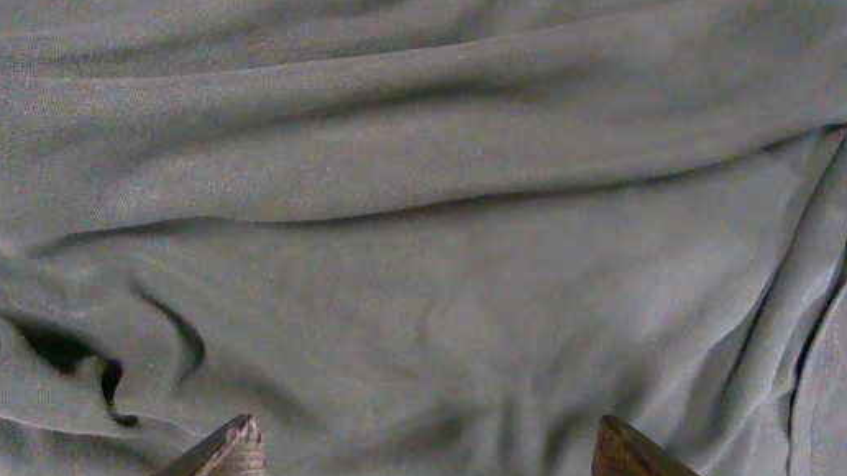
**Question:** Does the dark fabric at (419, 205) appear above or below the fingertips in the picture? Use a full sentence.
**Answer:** The dark fabric at (419, 205) appears above the fingertips in the picture.

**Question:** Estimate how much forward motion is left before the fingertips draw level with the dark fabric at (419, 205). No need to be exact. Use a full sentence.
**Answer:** Moving straight along its axis, the tool tip reaches the level of the dark fabric at (419, 205) after 16cm.

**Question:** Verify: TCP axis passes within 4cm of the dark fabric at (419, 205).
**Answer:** Yes

